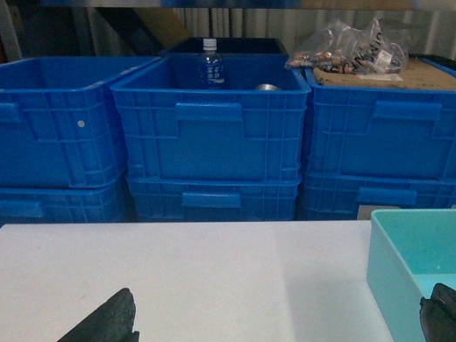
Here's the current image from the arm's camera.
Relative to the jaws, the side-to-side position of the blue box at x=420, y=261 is 216 millimetres to the right.
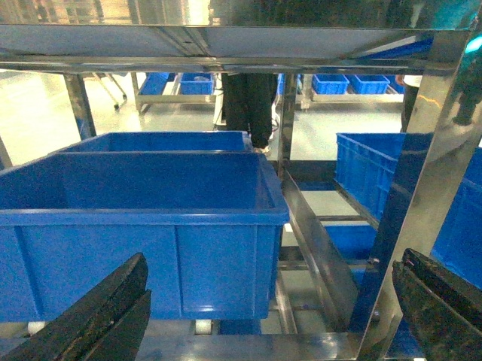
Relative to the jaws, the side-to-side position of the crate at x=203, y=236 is 62 millimetres to the left.
